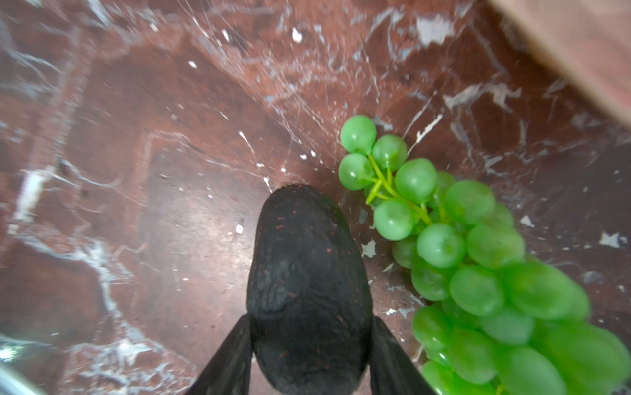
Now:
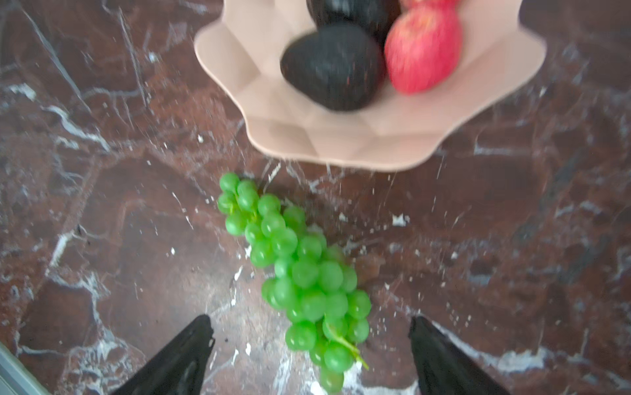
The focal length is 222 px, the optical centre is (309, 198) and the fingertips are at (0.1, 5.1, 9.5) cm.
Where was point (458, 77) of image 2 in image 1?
out of view
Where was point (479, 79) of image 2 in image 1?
out of view
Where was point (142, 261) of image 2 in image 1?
[187, 238]
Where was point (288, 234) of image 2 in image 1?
[554, 281]
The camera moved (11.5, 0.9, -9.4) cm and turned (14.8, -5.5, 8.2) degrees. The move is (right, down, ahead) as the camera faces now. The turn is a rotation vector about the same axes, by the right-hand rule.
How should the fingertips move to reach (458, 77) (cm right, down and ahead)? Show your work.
Match in image 1: out of view, so can't triangulate
Estimated depth ≈ 17.8 cm
Right of the camera ≈ 12.0 cm
Down from the camera ≈ -9.0 cm
Offset = (right, down, depth) - fingertips = (12.0, -9.0, 17.8) - (0.1, 5.1, 9.5) = (11.9, -14.1, 8.3) cm
Between the fingers? no
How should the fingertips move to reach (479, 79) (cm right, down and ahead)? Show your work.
Match in image 1: out of view, so can't triangulate
Estimated depth ≈ 16.0 cm
Right of the camera ≈ 12.4 cm
Down from the camera ≈ -8.0 cm
Offset = (right, down, depth) - fingertips = (12.4, -8.0, 16.0) - (0.1, 5.1, 9.5) = (12.3, -13.1, 6.5) cm
Between the fingers? no
